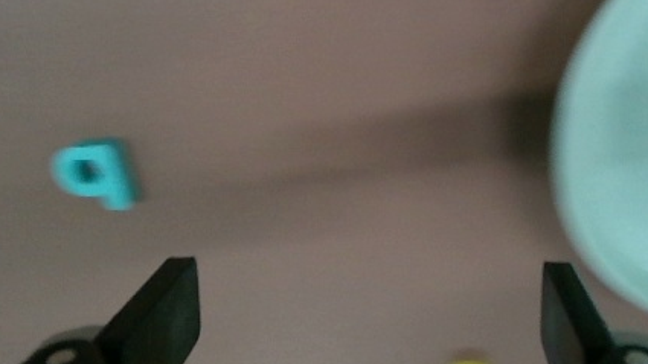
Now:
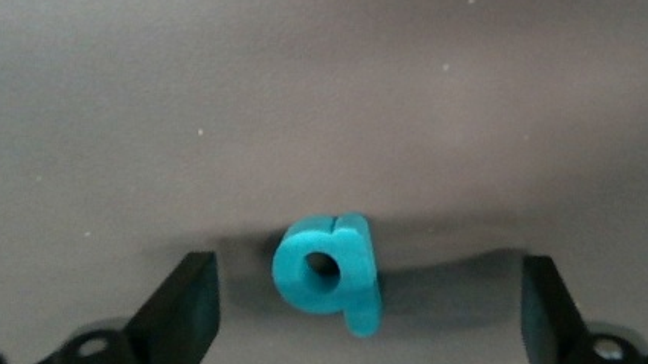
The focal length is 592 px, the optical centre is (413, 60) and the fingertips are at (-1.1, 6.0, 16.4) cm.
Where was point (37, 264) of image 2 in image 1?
out of view
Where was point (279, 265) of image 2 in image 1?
[57, 167]
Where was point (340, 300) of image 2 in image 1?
[99, 188]
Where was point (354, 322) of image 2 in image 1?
[109, 201]
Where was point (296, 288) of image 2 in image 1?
[69, 181]
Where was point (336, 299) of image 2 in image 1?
[96, 187]
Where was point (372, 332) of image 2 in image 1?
[126, 208]
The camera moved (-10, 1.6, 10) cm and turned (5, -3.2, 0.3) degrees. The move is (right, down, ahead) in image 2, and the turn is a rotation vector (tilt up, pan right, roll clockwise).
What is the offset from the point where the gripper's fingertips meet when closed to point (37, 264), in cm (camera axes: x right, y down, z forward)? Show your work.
Same point in image 1: out of view, so can't triangulate
Depth by eye ≈ 15.6 cm
Right of the camera ≈ -10.1 cm
Down from the camera ≈ 5.5 cm
Offset = (right, down, depth) - fingertips = (-10.1, 5.5, 15.6) - (-1.1, 6.0, 16.4) = (-9.0, -0.5, -0.8) cm
Is that point where the fingertips would close? no
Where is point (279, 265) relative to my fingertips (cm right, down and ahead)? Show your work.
Same point in image 1: (57, 167)
Lens distortion: small
Corrected for the turn = (57, 167) rotated by (-5, 3.2, -0.3) degrees = (95, 219)
Disparity in x = 95 - 279 = -184 px
Pixels from centre = 95 - 413 = -318 px
Depth = (focal length * move right - pixels from centre * move ahead) / disparity = (592 * (-10) - (-318) * 10) / (-184) = (-5920 - (-3180)) / (-184) = -2740 / (-184) = 14.9 cm
Right of the camera = (x - centre x) * depth / focal length = (279 - 413) * 14.9 / 592 = -3.4 cm
Down from the camera = (y - centre y) * depth / focal length = (265 - 60) * 14.9 / 592 = 5.2 cm
Offset = (right, down, depth) - fingertips = (-3.4, 5.2, 14.9) - (-1.1, 6.0, 16.4) = (-2.3, -0.8, -1.5) cm
Is that point where the fingertips would close? maybe
